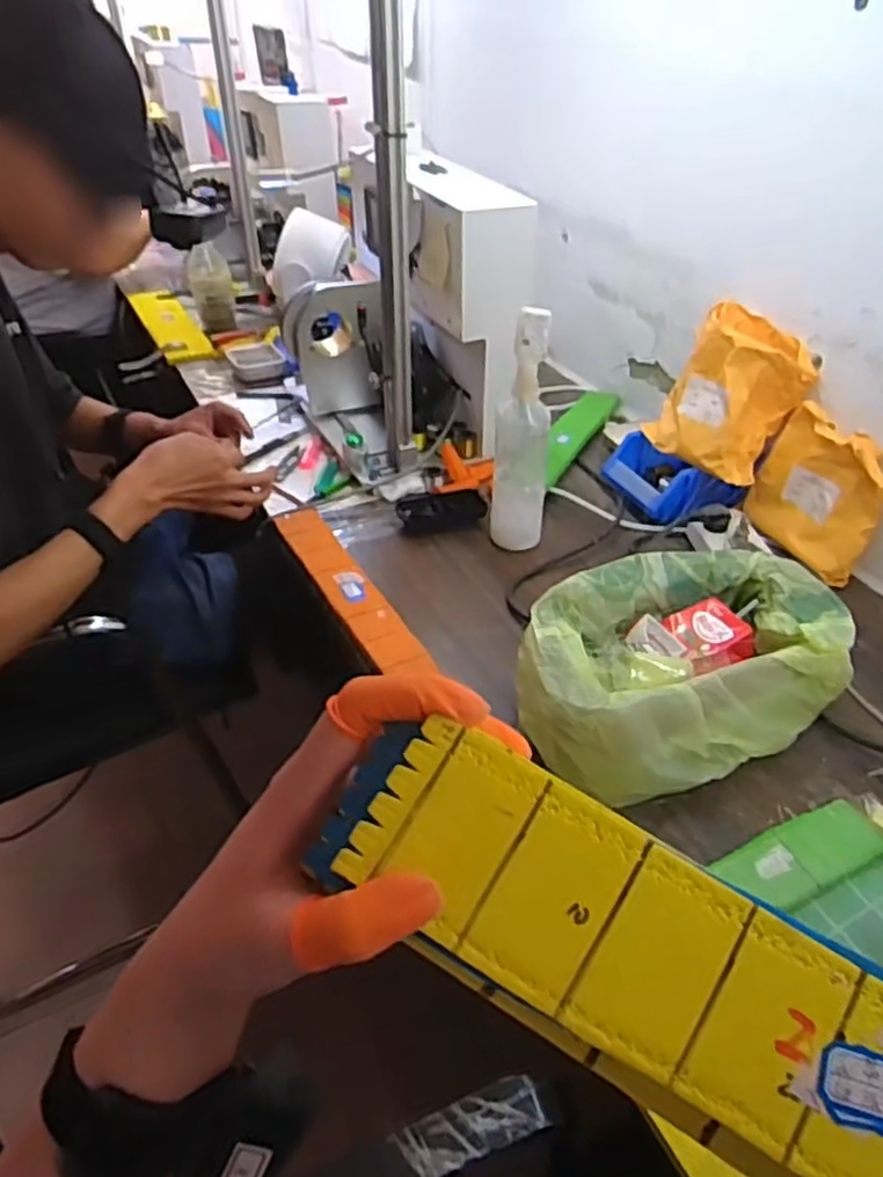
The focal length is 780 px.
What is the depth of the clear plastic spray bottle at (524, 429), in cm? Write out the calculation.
Edge pixels: (531, 307), (513, 552)
True size ≈ 28.1 cm
Size in the image = sqrt((531 - 513)^2 + (552 - 307)^2) = 246 px
Depth = focal length * true size / size in the image = 780 * 28.1 / 246 = 89.1 cm
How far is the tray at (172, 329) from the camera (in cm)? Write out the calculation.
Edge pixels: (127, 296), (217, 356)
True size ≈ 20.1 cm
Size in the image = sqrt((217 - 127)^2 + (356 - 296)^2) = 108 px
Depth = focal length * true size / size in the image = 780 * 20.1 / 108 = 145.2 cm
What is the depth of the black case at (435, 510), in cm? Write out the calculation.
Edge pixels: (397, 517), (487, 505)
True size ≈ 11.6 cm
Size in the image = sqrt((487 - 397)^2 + (517 - 505)^2) = 91 px
Depth = focal length * true size / size in the image = 780 * 11.6 / 91 = 99.4 cm
